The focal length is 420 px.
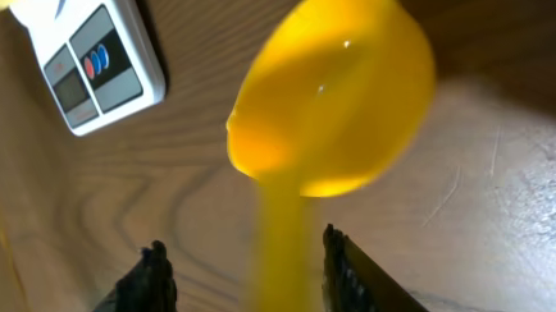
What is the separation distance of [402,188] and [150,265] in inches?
3.91

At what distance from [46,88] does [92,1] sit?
20.9cm

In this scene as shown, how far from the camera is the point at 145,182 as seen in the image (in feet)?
0.96

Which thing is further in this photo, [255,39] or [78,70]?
[78,70]

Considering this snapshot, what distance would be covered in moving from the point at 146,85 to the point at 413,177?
147 mm

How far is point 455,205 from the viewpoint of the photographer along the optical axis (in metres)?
0.14

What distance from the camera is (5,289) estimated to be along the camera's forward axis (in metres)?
0.88

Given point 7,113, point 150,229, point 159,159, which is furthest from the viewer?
point 7,113

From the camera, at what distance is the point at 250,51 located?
181mm

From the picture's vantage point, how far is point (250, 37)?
17.9 centimetres

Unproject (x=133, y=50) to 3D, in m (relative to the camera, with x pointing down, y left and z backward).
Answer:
(-0.058, 0.079, -0.217)

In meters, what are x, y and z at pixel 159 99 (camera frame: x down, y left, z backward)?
(-0.033, 0.068, -0.232)

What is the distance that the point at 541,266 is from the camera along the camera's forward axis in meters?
0.13

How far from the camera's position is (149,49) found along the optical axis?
8.80 inches

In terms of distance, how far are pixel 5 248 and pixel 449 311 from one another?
39.50 inches

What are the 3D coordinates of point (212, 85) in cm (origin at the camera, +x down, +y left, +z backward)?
(-3.6, 3.4, -20.7)

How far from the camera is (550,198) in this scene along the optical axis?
12.1 centimetres

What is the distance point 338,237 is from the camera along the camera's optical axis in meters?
0.09

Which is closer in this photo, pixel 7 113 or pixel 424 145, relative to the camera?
pixel 424 145

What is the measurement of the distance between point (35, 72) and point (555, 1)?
17.16 inches

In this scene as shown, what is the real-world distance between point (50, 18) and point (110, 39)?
0.265 ft

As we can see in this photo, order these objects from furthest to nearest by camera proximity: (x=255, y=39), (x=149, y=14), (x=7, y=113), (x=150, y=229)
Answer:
1. (x=7, y=113)
2. (x=150, y=229)
3. (x=149, y=14)
4. (x=255, y=39)

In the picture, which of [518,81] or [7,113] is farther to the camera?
[7,113]
